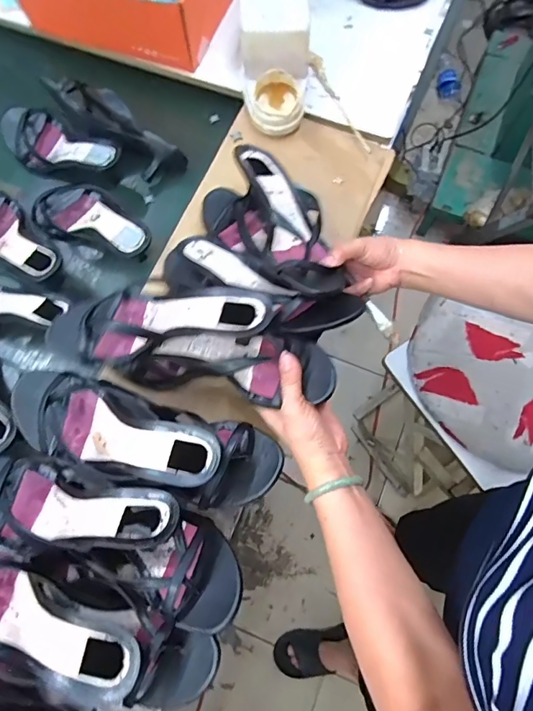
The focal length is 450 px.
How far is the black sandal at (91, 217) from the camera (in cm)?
64.2
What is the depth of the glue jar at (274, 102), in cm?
67.4
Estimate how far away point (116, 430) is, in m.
0.443
